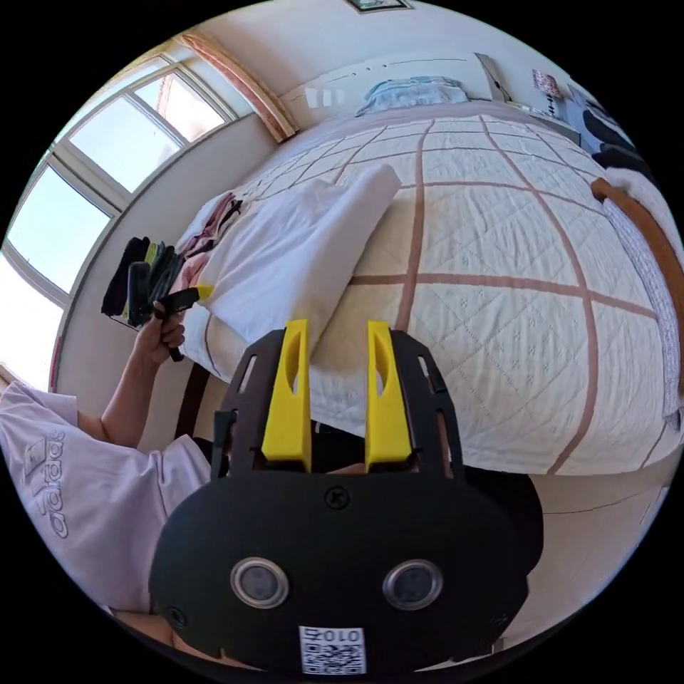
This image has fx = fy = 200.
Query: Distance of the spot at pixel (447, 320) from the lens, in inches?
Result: The camera is separated from the spot at pixel (447, 320) by 6.2 in.
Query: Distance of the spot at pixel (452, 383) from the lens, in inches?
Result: The camera is separated from the spot at pixel (452, 383) by 5.7 in.
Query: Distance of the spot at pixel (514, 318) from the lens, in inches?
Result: The camera is separated from the spot at pixel (514, 318) by 5.0 in.
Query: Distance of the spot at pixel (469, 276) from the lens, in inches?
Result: The camera is separated from the spot at pixel (469, 276) by 6.2 in.
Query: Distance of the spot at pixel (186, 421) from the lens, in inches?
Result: The camera is separated from the spot at pixel (186, 421) by 44.8 in.
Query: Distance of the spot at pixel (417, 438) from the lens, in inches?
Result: The camera is separated from the spot at pixel (417, 438) by 2.5 in.
